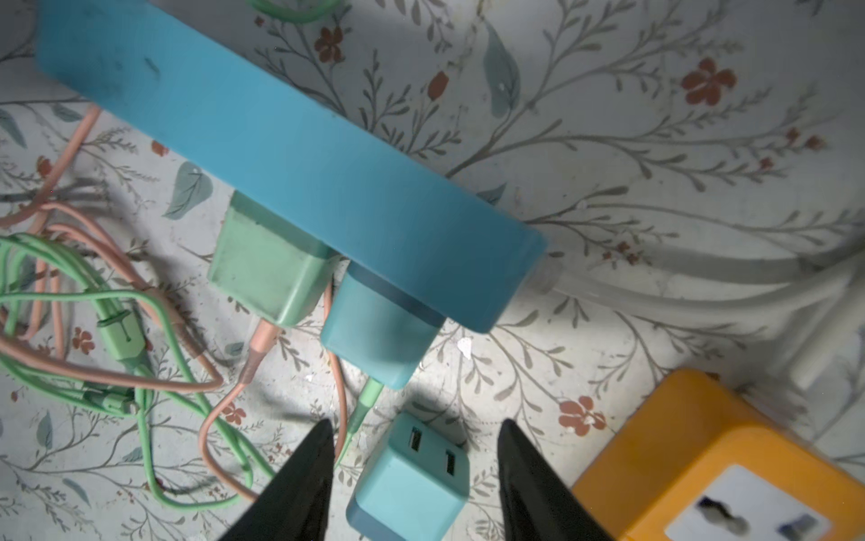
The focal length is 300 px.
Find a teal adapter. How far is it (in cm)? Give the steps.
Position in the image: (380, 331)
Edges: (333, 302), (423, 356)
Size in pixels = √((423 - 333)² + (356 - 302)²) = 105 px
Physical size ≈ 3.9 cm
Depth = focal length · physical size / size in pixels = 300 · 3.9 / 105 = 11.1 cm
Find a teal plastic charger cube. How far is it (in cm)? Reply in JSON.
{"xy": [271, 267], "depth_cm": 11.4}
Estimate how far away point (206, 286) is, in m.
0.159
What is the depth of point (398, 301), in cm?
11.0
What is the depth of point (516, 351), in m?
0.134
